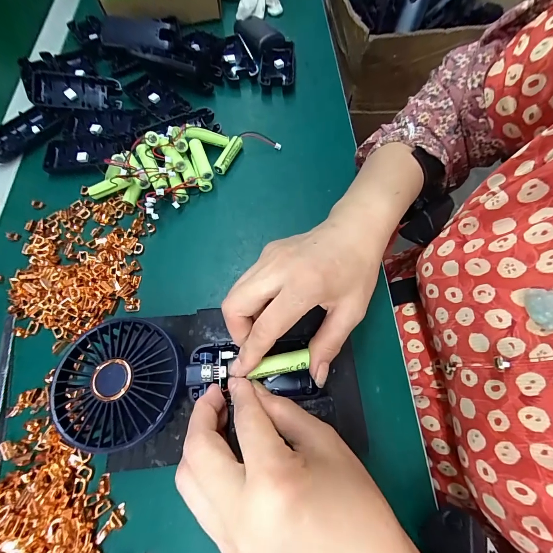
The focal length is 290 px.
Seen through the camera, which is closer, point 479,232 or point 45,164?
point 479,232

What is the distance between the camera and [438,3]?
49.2 centimetres

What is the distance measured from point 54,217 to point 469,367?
417 millimetres

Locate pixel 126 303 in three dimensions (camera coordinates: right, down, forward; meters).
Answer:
(-0.140, 0.025, 0.275)

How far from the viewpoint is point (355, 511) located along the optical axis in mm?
138

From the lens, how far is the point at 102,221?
31.7 centimetres

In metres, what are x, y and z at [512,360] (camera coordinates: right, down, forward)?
(0.154, 0.055, 0.191)

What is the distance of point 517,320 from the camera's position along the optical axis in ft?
0.640

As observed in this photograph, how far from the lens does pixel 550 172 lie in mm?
181

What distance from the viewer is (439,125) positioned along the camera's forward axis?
10.70 inches

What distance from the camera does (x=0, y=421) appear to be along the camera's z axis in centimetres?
23.5

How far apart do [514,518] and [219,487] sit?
18.4cm

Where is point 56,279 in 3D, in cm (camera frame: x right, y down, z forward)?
(-21.1, 0.3, 28.1)

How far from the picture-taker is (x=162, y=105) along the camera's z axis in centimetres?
39.6

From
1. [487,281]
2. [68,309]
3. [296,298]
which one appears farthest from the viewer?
[68,309]

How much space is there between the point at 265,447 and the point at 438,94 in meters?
0.334

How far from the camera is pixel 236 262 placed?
11.82 inches

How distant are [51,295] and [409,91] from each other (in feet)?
1.951

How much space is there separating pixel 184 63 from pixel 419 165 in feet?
1.045

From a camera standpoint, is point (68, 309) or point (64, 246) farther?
point (64, 246)

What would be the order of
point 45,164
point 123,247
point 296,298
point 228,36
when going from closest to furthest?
point 296,298 → point 123,247 → point 45,164 → point 228,36

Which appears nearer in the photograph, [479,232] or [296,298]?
[296,298]
